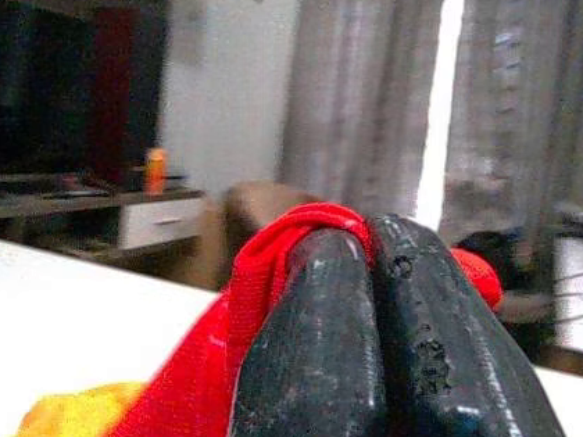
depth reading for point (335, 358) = 6.1 cm
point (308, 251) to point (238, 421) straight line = 2.6 cm
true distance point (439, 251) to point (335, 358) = 2.9 cm
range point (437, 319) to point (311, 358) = 1.7 cm
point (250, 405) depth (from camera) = 6.3 cm
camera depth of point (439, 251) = 8.2 cm
